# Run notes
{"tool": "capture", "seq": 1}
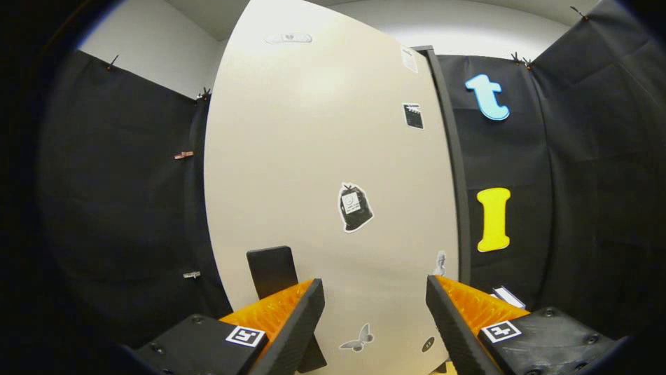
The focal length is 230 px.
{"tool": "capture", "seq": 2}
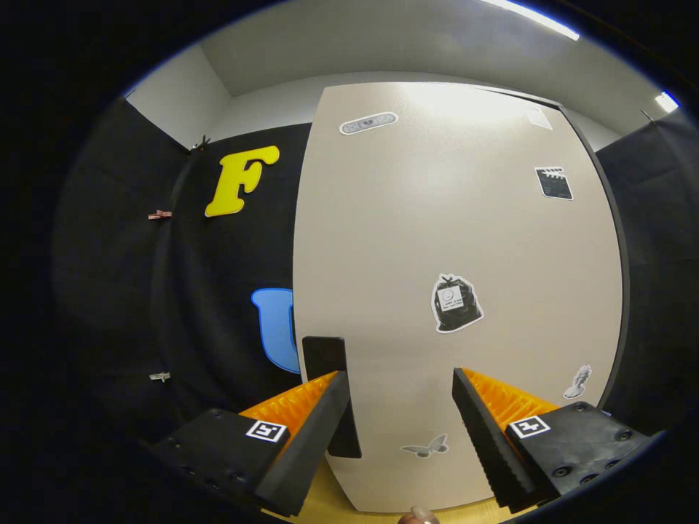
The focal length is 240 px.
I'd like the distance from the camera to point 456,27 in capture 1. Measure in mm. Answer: It's roughly 835 mm from the lens.
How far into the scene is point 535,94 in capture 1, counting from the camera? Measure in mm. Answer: I'd estimate 679 mm.
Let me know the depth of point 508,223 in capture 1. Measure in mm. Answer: 733 mm, roughly.
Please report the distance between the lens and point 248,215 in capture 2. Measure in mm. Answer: It's 685 mm away.
